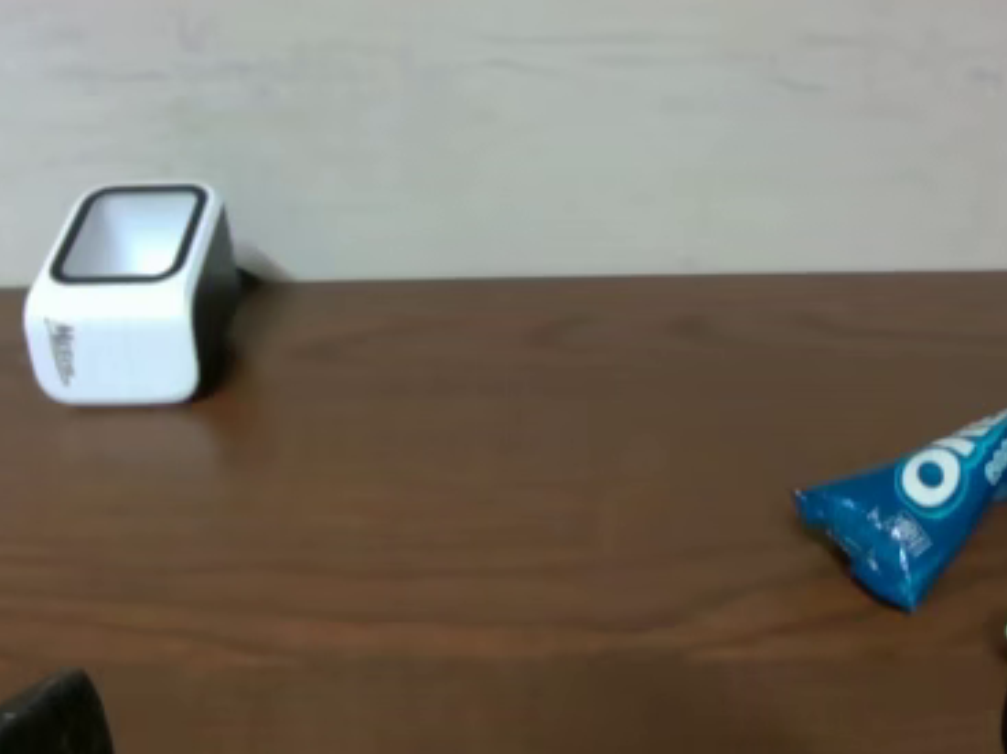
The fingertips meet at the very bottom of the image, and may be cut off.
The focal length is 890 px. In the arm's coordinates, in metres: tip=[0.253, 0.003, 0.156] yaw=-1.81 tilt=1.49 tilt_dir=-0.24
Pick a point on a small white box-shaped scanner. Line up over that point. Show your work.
Small white box-shaped scanner: at (133, 300)
Where the gripper would land: below the image
Offset right in the image ≈ -0.208 m
Offset up in the image ≈ 0.356 m
Image right, in the arm's axes = (cos(yaw), sin(yaw)) = (cos(-1.81), sin(-1.81)) = (-0.237, -0.972)
Image up, in the arm's axes = (-sin(yaw), cos(yaw)) = (0.972, -0.237)
Move = offset right × image right + offset up × image up = -0.208 × (-0.237, -0.972) + 0.356 × (0.972, -0.237) = (0.395, 0.118) m
Goal = tip + move = (0.253, 0.003) + (0.395, 0.118) = (0.648, 0.121) m
Length of the move = √(0.395² + 0.118²) = 0.412 m
Already lined up (within 0.02 m)? 0.412 ≥ 0.02, so no
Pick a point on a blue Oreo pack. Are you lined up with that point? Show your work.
Blue Oreo pack: at (901, 511)
Where the gripper would land: below the image
Offset right in the image ≈ 0.138 m
Offset up in the image ≈ 0.215 m
Image right, in the arm's axes = (cos(yaw), sin(yaw)) = (cos(-1.81), sin(-1.81)) = (-0.237, -0.972)
Image up, in the arm's axes = (-sin(yaw), cos(yaw)) = (0.972, -0.237)
Move = offset right × image right + offset up × image up = 0.138 × (-0.237, -0.972) + 0.215 × (0.972, -0.237) = (0.176, -0.185) m
Goal = tip + move = (0.253, 0.003) + (0.176, -0.185) = (0.429, -0.182) m
Length of the move = √(0.176² + (-0.185)²) = 0.255 m
Lined up (within 0.02 m)? 0.255 ≥ 0.02, so no
